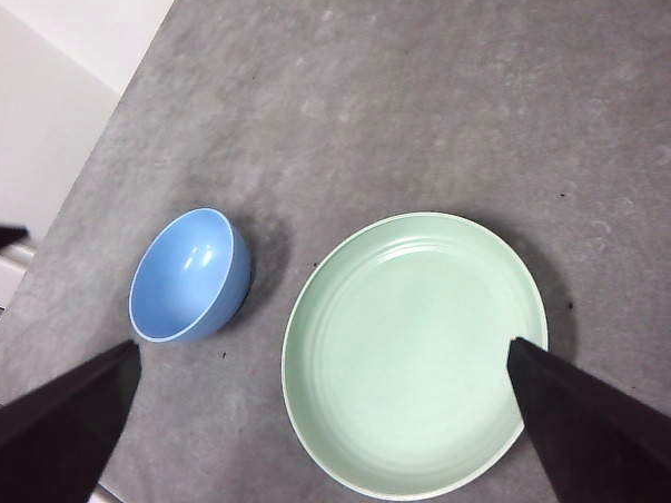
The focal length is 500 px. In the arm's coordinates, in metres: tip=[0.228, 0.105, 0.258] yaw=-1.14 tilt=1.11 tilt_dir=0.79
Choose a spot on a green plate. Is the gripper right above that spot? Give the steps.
Green plate: pixel (400, 400)
Where the gripper would land: (570, 492)
Offset right in the picture ≈ -0.094 m
Offset up in the picture ≈ 0.065 m
Picture right, in the arm's axes = (cos(yaw), sin(yaw)) = (cos(-1.14), sin(-1.14)) = (0.418, -0.909)
Picture up, in the arm's axes = (-sin(yaw), cos(yaw)) = (0.909, 0.418)
Move = offset right × picture right + offset up × picture up = -0.094 × (0.418, -0.909) + 0.065 × (0.909, 0.418) = (0.020, 0.113) m
Goal = tip + move = (0.228, 0.105) + (0.020, 0.113) = (0.248, 0.218) m
Length of the move = √(0.020² + 0.113²) = 0.115 m
Lined up (within 0.02 m)? 0.115 ≥ 0.02, so no
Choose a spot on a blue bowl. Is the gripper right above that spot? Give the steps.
Blue bowl: pixel (193, 277)
Where the gripper would land: (570, 492)
Offset right in the picture ≈ -0.309 m
Offset up in the picture ≈ 0.225 m
Picture right, in the arm's axes = (cos(yaw), sin(yaw)) = (cos(-1.14), sin(-1.14)) = (0.418, -0.909)
Picture up, in the arm's axes = (-sin(yaw), cos(yaw)) = (0.909, 0.418)
Move = offset right × picture right + offset up × picture up = -0.309 × (0.418, -0.909) + 0.225 × (0.909, 0.418) = (0.075, 0.375) m
Goal = tip + move = (0.228, 0.105) + (0.075, 0.375) = (0.303, 0.480) m
Length of the move = √(0.075² + 0.375²) = 0.382 m
Lined up (within 0.02 m)? 0.382 ≥ 0.02, so no
